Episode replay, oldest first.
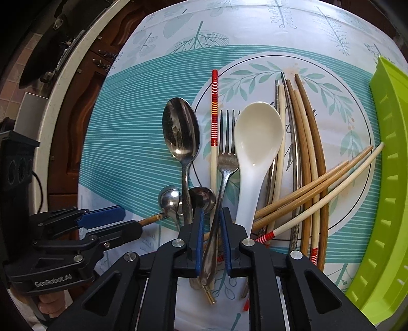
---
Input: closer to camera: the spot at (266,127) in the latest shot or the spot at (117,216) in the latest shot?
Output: the spot at (266,127) in the latest shot
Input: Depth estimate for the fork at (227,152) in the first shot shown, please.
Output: 137 millimetres
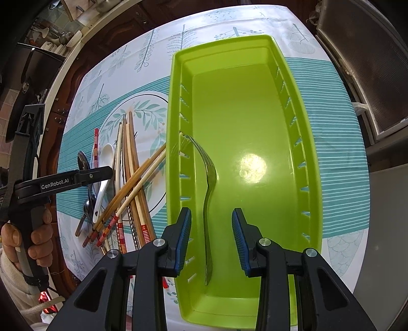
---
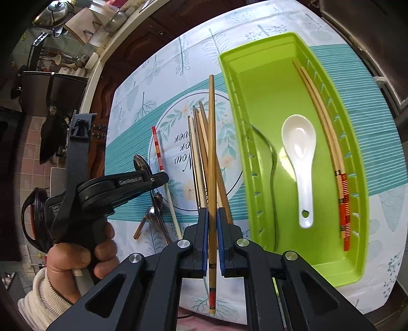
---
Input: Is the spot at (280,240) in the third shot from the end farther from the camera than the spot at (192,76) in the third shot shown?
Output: nope
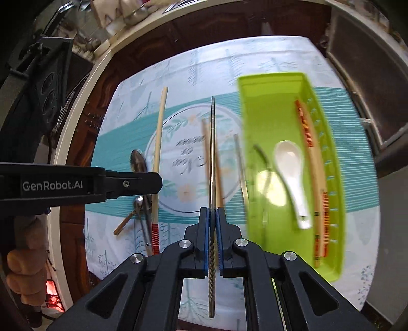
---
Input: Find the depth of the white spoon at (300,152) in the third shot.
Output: 149 millimetres
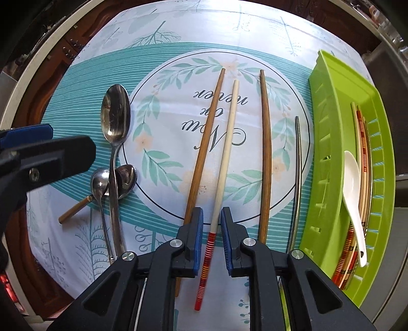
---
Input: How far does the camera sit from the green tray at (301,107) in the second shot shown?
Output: 101 millimetres
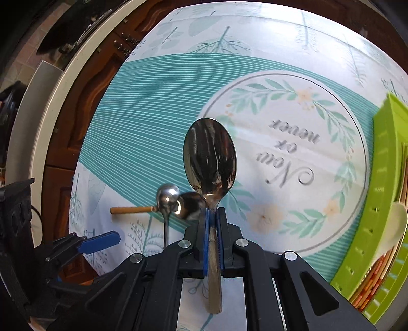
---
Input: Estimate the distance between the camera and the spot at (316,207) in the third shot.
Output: 143 millimetres
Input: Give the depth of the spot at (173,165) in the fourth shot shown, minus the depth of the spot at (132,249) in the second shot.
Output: 85 millimetres
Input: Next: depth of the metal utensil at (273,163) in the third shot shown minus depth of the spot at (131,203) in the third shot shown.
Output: -145 millimetres
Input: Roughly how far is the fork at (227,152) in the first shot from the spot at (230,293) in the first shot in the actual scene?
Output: 146 millimetres
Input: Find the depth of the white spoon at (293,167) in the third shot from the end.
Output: 193 millimetres
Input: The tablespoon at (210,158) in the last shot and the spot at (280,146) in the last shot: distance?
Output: 74 millimetres
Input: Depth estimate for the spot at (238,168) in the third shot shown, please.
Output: 200 millimetres
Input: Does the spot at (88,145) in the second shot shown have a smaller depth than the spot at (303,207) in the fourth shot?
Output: nope
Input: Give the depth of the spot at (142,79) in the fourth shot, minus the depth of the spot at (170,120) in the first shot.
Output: 266 millimetres
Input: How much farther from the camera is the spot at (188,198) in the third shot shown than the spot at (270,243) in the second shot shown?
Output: 161 millimetres
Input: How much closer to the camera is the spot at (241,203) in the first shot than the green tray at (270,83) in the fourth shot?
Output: 97 millimetres
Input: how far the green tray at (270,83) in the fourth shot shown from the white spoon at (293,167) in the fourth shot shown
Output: 145 millimetres
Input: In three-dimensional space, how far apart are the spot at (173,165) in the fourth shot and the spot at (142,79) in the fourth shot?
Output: 353 millimetres
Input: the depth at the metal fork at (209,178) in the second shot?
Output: 159 millimetres
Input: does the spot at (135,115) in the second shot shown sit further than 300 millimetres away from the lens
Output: nope
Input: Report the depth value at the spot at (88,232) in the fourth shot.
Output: 318 millimetres
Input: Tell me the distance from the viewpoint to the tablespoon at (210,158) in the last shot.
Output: 110 millimetres
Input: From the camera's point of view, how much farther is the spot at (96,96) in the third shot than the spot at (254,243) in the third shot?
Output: 428 millimetres
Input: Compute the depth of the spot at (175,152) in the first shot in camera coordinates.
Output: 139 millimetres
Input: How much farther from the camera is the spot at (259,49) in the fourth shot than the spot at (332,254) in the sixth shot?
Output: 174 millimetres
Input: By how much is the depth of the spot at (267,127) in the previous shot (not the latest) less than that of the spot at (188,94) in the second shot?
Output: 35 millimetres
